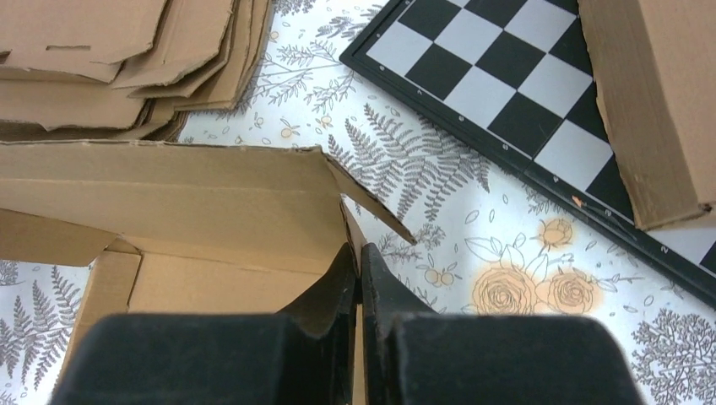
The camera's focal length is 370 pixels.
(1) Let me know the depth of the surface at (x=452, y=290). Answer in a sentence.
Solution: Seen from the camera, the surface at (x=452, y=290) lies at a depth of 24.4 cm.
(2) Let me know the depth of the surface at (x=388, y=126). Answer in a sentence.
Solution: Seen from the camera, the surface at (x=388, y=126) lies at a depth of 28.1 cm.
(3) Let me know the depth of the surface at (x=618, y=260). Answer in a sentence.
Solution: Seen from the camera, the surface at (x=618, y=260) lies at a depth of 23.2 cm.
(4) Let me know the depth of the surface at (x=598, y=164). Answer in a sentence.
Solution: Seen from the camera, the surface at (x=598, y=164) lies at a depth of 22.8 cm.
